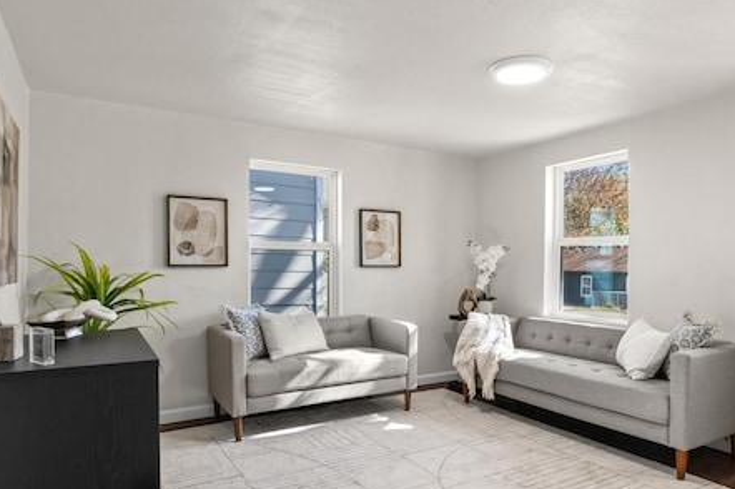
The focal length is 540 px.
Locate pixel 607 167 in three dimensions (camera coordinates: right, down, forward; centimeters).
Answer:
(201, -64, 441)

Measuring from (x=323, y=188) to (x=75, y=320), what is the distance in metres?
2.71

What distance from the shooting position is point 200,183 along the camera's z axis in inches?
171

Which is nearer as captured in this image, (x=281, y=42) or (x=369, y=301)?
(x=281, y=42)

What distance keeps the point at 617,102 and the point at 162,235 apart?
3.40 metres

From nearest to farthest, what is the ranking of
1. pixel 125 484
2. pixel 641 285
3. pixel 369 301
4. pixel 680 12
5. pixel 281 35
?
1. pixel 125 484
2. pixel 680 12
3. pixel 281 35
4. pixel 641 285
5. pixel 369 301

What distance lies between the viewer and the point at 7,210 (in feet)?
8.54

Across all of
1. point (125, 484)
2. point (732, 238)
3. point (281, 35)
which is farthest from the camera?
point (732, 238)

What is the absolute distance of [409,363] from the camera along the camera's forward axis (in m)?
4.33

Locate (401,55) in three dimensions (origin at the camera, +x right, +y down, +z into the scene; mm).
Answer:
(192, -1009, 2960)

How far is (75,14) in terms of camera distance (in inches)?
105

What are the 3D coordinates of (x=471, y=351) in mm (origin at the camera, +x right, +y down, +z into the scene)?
(856, 879, 4350)

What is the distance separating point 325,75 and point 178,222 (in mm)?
1692

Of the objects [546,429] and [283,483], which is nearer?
[283,483]

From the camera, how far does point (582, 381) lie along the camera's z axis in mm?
3379

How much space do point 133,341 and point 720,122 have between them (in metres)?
3.66

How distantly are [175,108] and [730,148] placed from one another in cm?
385

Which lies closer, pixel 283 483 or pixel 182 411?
pixel 283 483

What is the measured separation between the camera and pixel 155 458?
1.86 m

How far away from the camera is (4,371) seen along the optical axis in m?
1.71

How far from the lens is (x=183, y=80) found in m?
3.52

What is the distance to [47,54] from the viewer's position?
319 cm

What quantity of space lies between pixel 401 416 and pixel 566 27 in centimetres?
295
